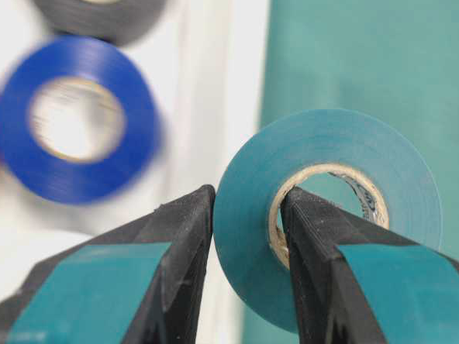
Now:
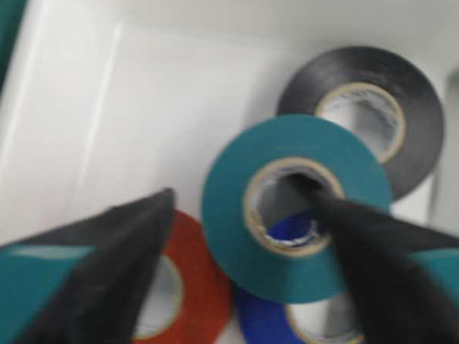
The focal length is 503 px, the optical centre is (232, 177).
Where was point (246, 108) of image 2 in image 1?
out of view
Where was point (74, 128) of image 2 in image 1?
out of view
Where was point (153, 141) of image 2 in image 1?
out of view
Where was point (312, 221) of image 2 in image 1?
moved
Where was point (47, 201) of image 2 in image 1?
out of view
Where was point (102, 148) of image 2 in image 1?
out of view
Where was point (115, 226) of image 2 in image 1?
on the gripper
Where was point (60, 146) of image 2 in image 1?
out of view
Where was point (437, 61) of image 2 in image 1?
out of view
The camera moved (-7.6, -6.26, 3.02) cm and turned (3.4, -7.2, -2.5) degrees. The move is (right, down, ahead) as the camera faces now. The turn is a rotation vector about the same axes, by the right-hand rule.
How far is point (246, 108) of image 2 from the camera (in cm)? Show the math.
Match in image 1: out of view, so can't triangulate
Depth by eye ≈ 23.7 cm
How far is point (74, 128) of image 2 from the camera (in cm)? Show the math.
Match in image 1: out of view, so can't triangulate
Depth by eye ≈ 23.3 cm
